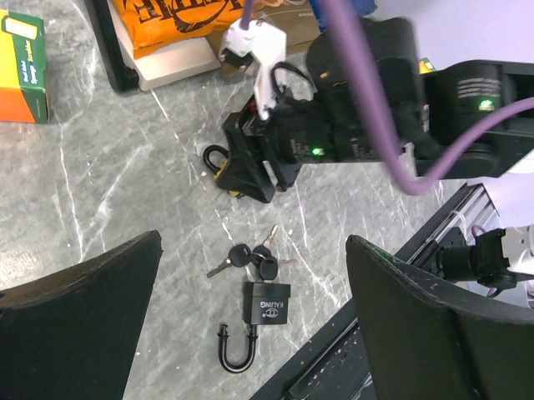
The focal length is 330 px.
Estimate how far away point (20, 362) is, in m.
0.066
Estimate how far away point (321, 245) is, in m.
0.476
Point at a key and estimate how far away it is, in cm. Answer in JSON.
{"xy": [239, 256], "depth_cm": 39.7}
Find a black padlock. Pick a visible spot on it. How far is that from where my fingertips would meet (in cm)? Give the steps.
Where the fingertips would meet: pixel (252, 240), depth ≈ 14.9 cm
Black padlock: pixel (265, 304), depth ≈ 37.7 cm
Forward = object depth − fingertip depth = 37.7 − 14.9 = 22.8 cm
Right of the fingertips ≈ 0.6 cm
Down from the fingertips ≈ 10.1 cm
Distance = √(forward² + right² + down²) = √(22.8² + 0.6² + 10.1²) = 24.9 cm
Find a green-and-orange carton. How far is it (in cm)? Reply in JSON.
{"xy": [22, 56], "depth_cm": 26.7}
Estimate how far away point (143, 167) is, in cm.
36.7
